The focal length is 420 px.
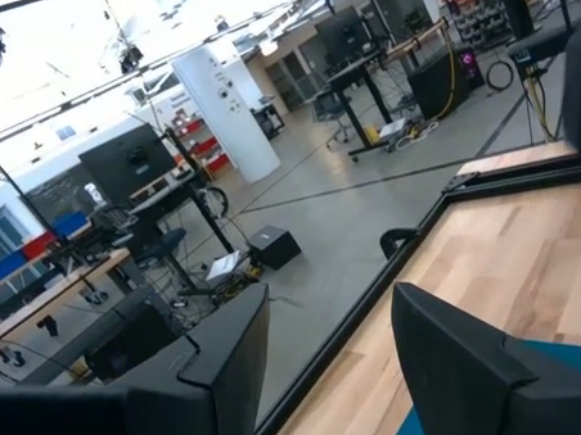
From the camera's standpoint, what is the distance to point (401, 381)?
1.628ft

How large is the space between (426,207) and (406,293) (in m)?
3.132

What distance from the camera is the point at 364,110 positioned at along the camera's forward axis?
18.565ft

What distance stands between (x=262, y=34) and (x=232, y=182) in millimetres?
2101

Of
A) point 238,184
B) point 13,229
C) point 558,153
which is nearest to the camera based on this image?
point 558,153

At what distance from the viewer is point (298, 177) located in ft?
17.596

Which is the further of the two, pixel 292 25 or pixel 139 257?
pixel 292 25

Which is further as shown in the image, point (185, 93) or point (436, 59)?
point (185, 93)

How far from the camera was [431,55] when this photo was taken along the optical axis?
16.082ft

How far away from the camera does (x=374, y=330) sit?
23.99 inches

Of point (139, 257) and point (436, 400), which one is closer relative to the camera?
point (436, 400)

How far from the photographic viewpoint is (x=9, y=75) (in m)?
4.336

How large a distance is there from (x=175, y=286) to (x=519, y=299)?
11.317 ft

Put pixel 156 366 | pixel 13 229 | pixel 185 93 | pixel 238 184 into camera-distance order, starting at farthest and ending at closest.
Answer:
pixel 238 184, pixel 185 93, pixel 13 229, pixel 156 366

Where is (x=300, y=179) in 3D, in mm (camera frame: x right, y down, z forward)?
(124, -487, 5314)

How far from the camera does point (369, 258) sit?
9.261 feet

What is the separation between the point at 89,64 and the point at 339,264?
4014mm

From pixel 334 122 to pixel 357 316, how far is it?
573.0 cm

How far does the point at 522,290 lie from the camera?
520 mm

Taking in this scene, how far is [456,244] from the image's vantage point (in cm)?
69.3

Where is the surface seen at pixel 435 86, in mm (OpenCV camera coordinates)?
(1638, -1483, 4718)

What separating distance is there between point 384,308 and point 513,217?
25.9cm

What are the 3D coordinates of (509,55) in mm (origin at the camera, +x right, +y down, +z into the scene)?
(588, -434, 1113)
